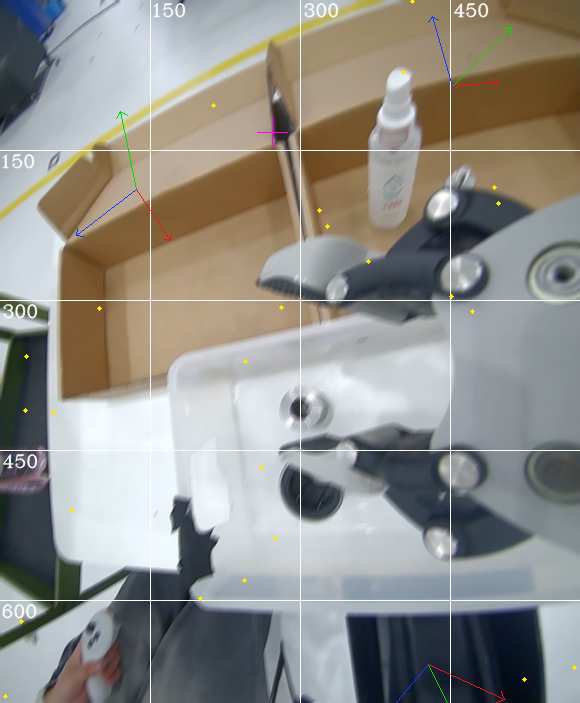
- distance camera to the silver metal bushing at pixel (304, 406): 9.8 inches
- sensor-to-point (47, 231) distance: 59.3 inches
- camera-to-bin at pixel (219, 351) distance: 8.5 inches
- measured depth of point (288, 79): 13.5 inches
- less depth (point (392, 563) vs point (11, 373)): point (392, 563)
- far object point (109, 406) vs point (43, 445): point (43, 445)
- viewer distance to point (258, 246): 12.8 inches
